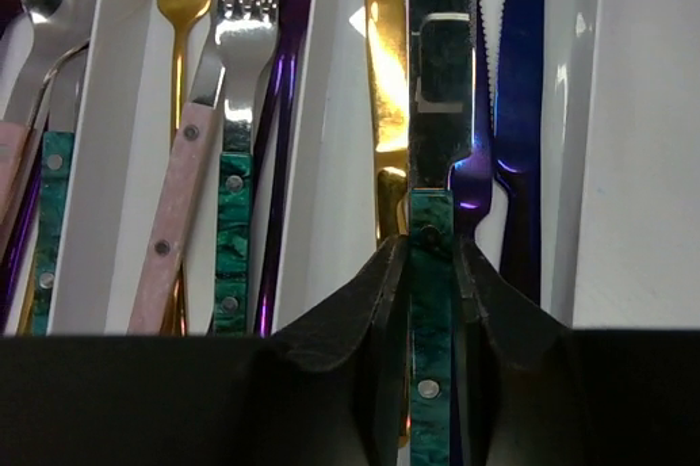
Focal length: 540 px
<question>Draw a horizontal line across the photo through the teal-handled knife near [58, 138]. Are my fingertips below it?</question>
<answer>Yes.</answer>
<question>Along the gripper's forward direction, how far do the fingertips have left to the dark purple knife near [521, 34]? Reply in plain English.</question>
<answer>Approx. 0.102 m.</answer>
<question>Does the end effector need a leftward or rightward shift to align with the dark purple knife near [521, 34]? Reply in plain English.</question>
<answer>The answer is right.</answer>
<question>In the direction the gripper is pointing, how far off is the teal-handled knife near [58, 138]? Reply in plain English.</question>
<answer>0.062 m from the fingertips.</answer>
